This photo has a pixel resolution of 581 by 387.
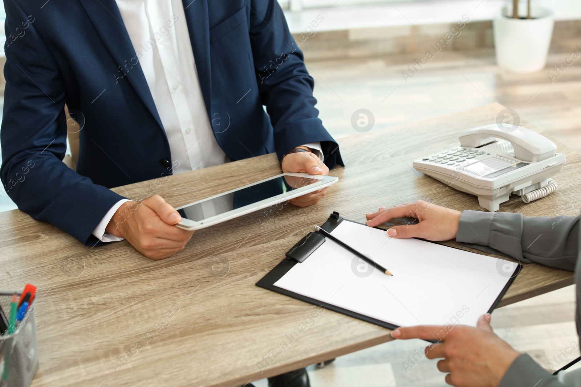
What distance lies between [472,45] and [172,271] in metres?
4.49

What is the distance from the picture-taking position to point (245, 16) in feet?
4.98

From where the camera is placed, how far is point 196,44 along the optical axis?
4.77 ft

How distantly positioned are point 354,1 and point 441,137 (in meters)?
3.86

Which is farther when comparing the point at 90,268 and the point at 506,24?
the point at 506,24

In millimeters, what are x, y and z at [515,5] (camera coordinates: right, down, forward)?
(1822, -1523, 3744)

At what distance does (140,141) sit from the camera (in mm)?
1515

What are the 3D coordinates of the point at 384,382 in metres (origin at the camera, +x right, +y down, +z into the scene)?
(0.34, 0.70, 1.70)

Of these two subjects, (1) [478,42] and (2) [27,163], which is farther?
(1) [478,42]

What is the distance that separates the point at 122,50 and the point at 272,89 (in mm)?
524

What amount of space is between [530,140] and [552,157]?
0.22 ft

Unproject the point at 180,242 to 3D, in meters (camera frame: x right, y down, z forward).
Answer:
(-0.25, 0.11, 1.06)

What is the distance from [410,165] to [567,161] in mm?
410

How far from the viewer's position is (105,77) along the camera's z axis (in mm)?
1384

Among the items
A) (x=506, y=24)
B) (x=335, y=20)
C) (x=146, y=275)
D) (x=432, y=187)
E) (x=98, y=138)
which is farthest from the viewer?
(x=335, y=20)

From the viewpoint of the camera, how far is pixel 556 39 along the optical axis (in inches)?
177

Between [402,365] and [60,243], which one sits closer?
[60,243]

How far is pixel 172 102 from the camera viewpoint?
153 cm

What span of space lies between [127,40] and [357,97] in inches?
108

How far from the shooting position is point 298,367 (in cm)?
79

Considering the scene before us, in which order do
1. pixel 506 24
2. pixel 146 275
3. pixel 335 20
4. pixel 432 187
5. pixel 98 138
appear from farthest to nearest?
pixel 335 20 → pixel 506 24 → pixel 98 138 → pixel 432 187 → pixel 146 275

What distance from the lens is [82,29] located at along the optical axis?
132cm

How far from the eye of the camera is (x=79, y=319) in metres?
0.91
